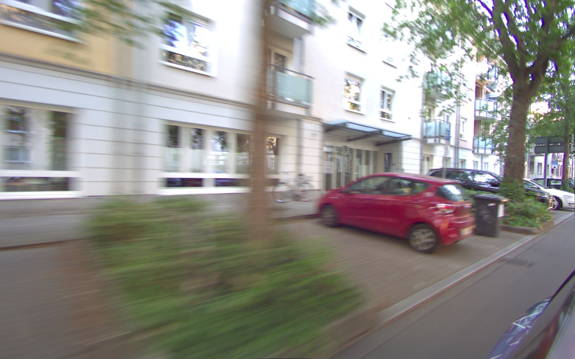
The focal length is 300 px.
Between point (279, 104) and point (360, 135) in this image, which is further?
point (360, 135)

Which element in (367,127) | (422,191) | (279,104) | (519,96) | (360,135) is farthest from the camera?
(360,135)

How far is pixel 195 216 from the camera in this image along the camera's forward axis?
4155 mm

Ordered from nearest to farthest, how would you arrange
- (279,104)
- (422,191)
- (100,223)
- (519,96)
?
(279,104) → (100,223) → (422,191) → (519,96)

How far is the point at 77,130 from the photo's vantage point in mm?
6941

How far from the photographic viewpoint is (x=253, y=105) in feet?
9.50

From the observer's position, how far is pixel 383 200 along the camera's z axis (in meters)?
6.45

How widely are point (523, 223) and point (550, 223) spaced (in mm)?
1357

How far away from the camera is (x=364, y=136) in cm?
1442

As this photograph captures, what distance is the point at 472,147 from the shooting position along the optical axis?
2311cm

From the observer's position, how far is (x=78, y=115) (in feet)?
22.8

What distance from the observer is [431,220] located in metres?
5.73

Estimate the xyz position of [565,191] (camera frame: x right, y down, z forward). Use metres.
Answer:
(13.46, 0.74, 14.22)

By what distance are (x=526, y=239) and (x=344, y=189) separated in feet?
15.1

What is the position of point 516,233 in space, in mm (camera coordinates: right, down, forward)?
(6225, 1478, 7945)

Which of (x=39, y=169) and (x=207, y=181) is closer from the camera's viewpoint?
(x=39, y=169)

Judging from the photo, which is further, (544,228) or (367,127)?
(367,127)

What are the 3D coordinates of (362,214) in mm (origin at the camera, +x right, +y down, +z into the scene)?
(1811, 850, 6829)

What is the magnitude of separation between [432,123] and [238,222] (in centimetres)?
1518

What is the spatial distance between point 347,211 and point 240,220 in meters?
2.57

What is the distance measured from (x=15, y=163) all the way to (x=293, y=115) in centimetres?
754

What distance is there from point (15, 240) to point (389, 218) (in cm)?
667

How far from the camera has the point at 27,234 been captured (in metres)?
4.98
